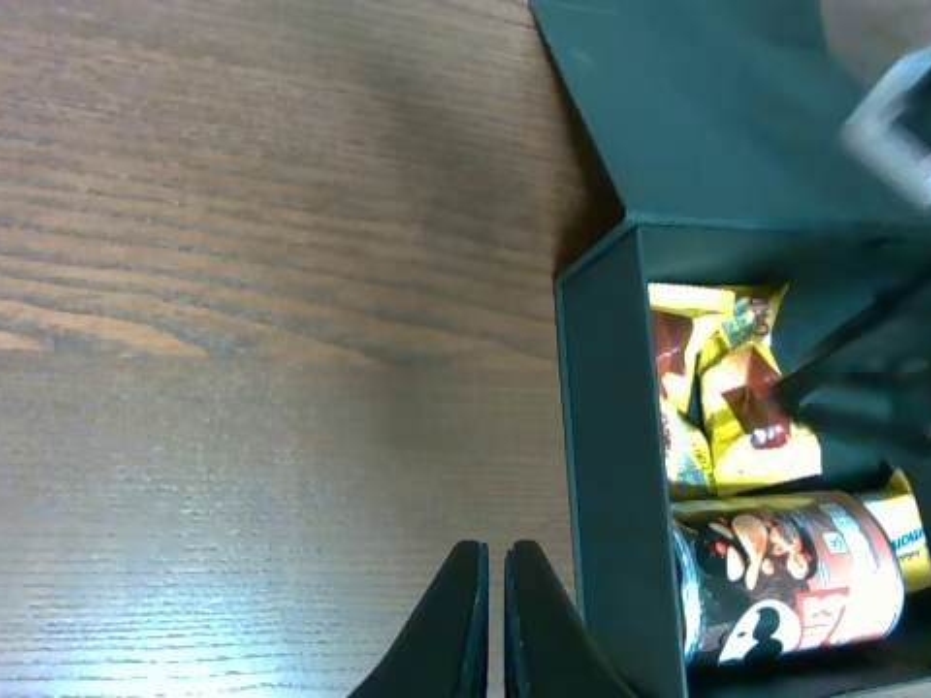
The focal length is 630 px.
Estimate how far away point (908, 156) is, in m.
0.185
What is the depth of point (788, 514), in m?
0.258
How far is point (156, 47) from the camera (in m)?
0.286
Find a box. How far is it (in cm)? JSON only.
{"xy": [714, 95], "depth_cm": 31.8}
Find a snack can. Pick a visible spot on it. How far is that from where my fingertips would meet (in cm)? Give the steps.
Where the fingertips would meet: at (489, 572), depth ≈ 9.5 cm
Snack can: at (788, 565), depth ≈ 24.0 cm
Ahead = object depth - fingertip depth = 24.0 - 9.5 = 14.5 cm
Right of the fingertips ≈ 11.3 cm
Down from the fingertips ≈ 4.9 cm
Straight-line distance = √(ahead² + right² + down²) = √(14.5² + 11.3² + 4.9²) = 19.0 cm
